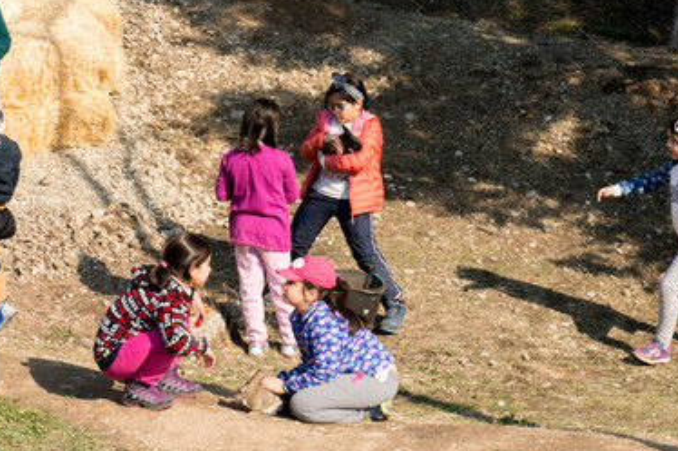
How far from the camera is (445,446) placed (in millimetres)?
6238

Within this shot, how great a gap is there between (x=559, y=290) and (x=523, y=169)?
2154 mm

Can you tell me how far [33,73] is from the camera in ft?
34.2

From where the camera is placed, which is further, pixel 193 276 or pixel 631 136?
pixel 631 136

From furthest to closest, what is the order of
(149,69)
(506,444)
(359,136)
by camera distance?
(149,69)
(359,136)
(506,444)

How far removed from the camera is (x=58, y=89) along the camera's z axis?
1069cm

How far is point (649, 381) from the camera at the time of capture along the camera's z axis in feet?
26.7

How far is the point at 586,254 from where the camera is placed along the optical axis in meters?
10.3

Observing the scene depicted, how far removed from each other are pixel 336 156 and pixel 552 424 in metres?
2.29

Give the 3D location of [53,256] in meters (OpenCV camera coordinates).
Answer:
(-2.17, 0.23, 8.97)

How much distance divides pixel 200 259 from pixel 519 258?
14.9 ft

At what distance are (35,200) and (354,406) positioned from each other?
13.4ft

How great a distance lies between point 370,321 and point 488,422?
1392 millimetres

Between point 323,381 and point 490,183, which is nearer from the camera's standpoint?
point 323,381

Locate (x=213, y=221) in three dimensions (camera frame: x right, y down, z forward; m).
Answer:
(-1.11, -0.03, 10.31)

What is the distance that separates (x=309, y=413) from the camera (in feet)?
21.8

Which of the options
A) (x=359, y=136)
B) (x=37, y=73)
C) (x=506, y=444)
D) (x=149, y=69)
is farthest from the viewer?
(x=149, y=69)

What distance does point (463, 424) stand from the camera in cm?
677

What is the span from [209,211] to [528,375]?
356 cm

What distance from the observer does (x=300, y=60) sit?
12.8m

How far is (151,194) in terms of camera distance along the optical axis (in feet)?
34.2

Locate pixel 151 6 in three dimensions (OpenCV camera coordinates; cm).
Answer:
(-217, -254, 1348)

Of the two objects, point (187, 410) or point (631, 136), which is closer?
point (187, 410)
